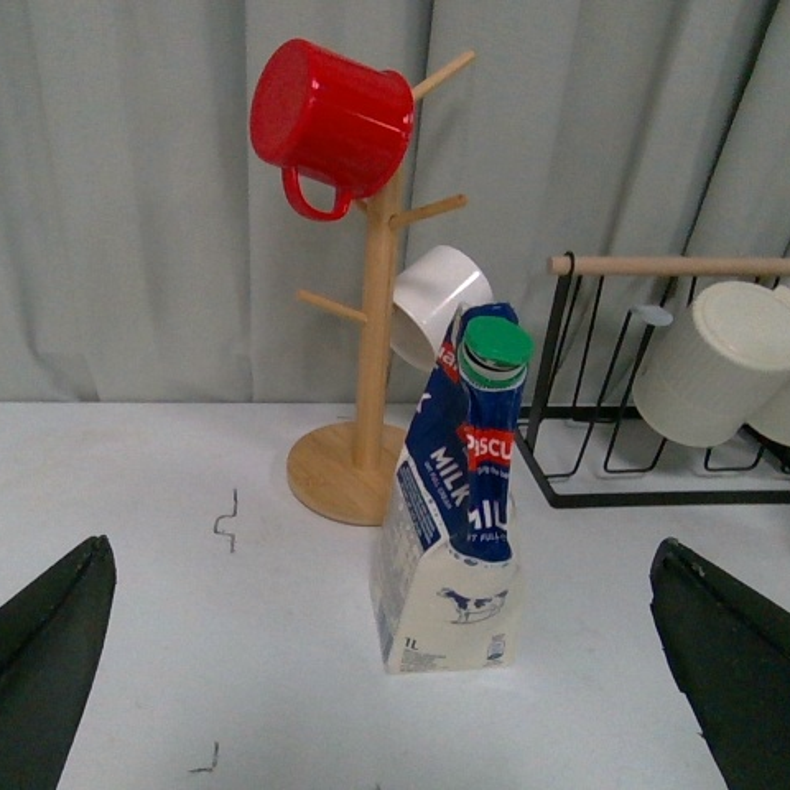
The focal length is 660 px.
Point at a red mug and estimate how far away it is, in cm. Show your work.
Position in the image: (331, 119)
Endpoints: (298, 212), (351, 60)
Apparent size = √((351 − 298)² + (212 − 60)²) = 161 px
Real size ≈ 8.5 cm
Depth = focal length × real size ÷ apparent size = 660 × 8.5 ÷ 161 = 34.8 cm
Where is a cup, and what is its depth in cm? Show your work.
Position in the image: (741, 341)
Endpoints: (679, 316), (765, 402)
Apparent size = √((765 − 679)² + (402 − 316)²) = 122 px
Real size ≈ 7.9 cm
Depth = focal length × real size ÷ apparent size = 660 × 7.9 ÷ 122 = 42.7 cm
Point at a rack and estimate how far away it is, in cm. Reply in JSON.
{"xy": [568, 443], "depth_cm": 57.9}
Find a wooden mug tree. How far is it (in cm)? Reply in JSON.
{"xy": [341, 464], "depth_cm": 52.6}
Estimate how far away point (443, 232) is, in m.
0.510
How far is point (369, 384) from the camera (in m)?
0.479
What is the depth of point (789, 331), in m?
0.417
